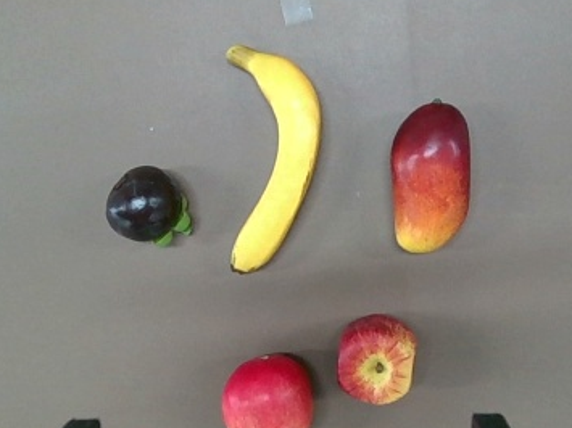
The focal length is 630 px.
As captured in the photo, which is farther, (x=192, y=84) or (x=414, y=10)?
(x=192, y=84)

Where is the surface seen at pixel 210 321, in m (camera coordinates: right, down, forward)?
(-0.067, 0.096, 0.570)

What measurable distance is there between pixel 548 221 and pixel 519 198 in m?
0.032

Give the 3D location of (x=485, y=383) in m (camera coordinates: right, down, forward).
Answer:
(0.178, 0.151, 0.547)

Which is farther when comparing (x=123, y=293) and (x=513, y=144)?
(x=123, y=293)

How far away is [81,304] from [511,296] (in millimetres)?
385

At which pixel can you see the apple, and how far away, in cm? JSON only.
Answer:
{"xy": [377, 359], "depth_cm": 48.1}

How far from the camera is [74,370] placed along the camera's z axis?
594mm

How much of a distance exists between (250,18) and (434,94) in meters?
0.167

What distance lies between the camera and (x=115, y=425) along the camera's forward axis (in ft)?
1.959

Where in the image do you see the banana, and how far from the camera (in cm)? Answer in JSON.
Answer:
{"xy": [284, 158], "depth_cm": 51.0}

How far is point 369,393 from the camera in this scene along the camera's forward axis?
487mm

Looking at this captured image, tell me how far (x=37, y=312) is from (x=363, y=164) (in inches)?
12.85

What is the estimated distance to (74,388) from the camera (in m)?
0.596

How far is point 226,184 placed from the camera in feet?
1.803

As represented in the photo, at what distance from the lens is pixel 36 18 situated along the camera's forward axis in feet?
1.795

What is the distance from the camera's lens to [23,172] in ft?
1.871

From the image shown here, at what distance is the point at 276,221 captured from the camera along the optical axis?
1.709 feet

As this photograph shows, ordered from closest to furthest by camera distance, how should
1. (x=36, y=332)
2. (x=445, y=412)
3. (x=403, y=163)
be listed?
(x=403, y=163) → (x=445, y=412) → (x=36, y=332)
